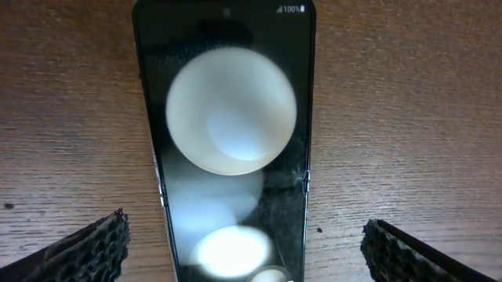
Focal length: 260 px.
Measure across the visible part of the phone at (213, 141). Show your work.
Physical size ≈ 7.1 cm
Endpoints: (152, 141), (310, 141)
Apparent size = 310 - 152 = 158 px
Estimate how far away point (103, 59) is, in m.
0.10
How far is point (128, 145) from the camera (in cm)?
11.7
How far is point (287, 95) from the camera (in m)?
0.11
